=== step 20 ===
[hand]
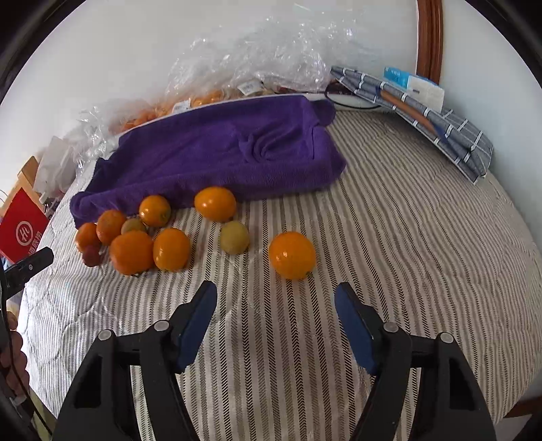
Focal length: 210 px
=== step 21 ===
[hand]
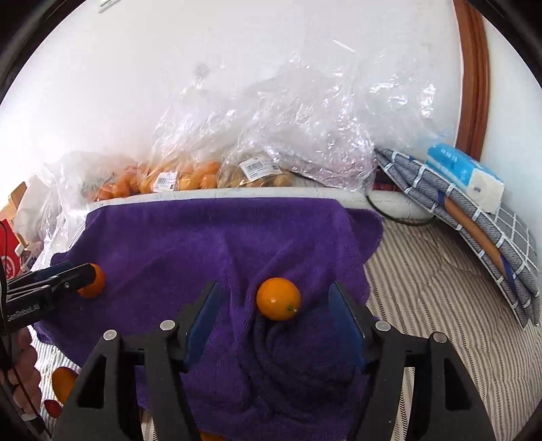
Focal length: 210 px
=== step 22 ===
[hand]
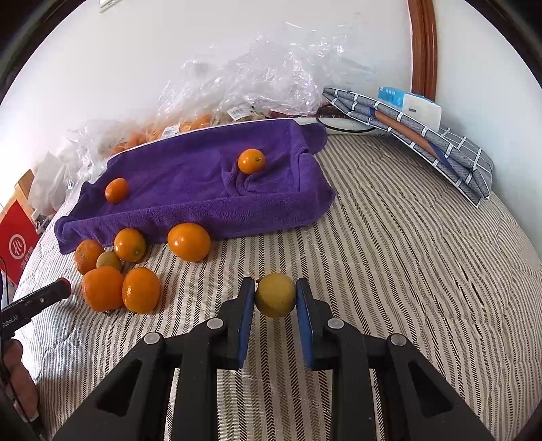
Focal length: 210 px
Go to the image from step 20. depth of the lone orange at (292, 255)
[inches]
5.3
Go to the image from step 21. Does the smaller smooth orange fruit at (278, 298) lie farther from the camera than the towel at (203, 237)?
No
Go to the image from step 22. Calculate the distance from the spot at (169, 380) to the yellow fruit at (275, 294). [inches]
2.7
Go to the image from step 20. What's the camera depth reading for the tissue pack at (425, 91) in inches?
9.6
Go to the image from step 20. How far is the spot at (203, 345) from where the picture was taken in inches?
4.8
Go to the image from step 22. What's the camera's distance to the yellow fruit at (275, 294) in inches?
4.2
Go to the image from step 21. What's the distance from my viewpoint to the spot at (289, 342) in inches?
5.1
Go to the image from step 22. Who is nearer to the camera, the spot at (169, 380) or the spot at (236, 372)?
spot at (169, 380)
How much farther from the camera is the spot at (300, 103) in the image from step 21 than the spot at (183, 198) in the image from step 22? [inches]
1.6
